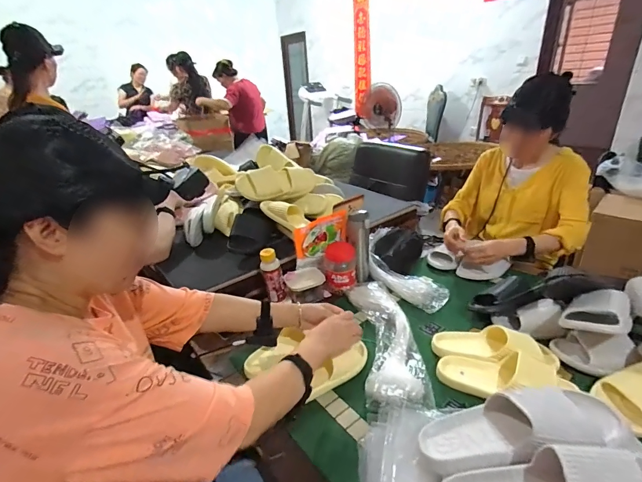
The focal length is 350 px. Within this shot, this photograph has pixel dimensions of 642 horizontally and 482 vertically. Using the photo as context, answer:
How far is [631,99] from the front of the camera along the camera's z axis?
5.843 feet

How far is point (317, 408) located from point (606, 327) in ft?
1.828

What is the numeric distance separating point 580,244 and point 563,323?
0.413 m

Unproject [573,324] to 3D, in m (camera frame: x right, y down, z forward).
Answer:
(0.484, 0.159, 0.663)

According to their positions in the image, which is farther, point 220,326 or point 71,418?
point 220,326

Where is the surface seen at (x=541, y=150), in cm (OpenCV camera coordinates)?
(67.9, -27.9, 106.5)

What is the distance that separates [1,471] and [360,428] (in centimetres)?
48.5

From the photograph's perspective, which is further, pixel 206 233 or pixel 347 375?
pixel 206 233

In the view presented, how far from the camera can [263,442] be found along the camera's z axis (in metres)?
0.615

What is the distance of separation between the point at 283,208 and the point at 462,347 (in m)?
0.631

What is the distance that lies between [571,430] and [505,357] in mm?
220

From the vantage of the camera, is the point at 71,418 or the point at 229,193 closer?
the point at 71,418

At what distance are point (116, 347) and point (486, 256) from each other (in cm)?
95.4

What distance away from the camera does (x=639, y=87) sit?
5.737 feet

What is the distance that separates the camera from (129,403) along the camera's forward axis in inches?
15.51

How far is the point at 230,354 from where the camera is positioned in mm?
802

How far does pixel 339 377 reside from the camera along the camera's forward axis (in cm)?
70.4

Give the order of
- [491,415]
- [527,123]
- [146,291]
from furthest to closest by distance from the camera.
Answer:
[527,123] → [146,291] → [491,415]

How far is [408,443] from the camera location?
0.563 m

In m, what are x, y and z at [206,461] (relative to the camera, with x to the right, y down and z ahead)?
(-0.148, 0.286, 0.448)

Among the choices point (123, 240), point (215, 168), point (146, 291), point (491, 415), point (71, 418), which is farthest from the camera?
point (215, 168)

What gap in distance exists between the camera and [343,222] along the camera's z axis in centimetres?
100.6

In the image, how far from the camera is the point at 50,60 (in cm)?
138.7
